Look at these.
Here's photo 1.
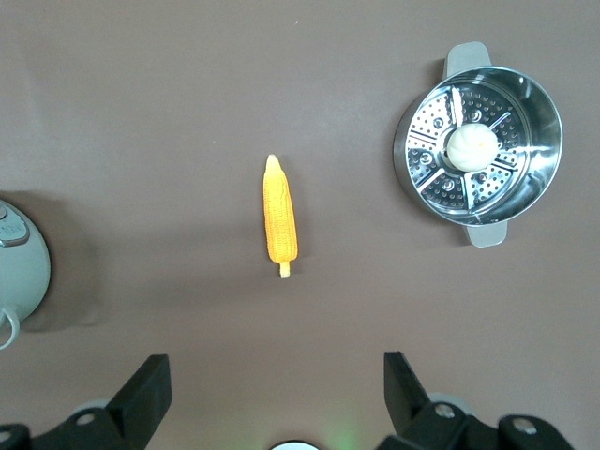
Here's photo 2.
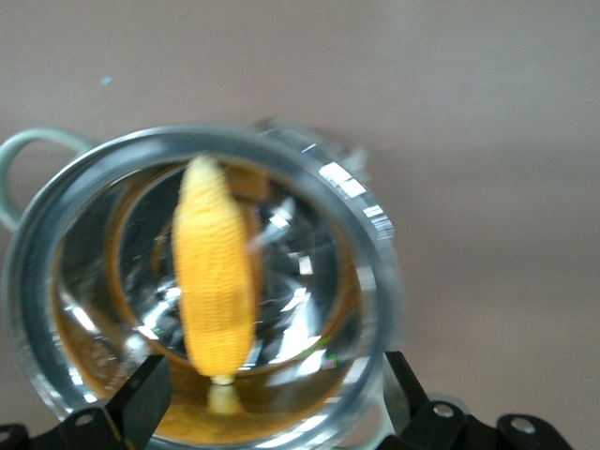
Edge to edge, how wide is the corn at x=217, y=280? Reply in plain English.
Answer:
I'd put it at 50 mm.
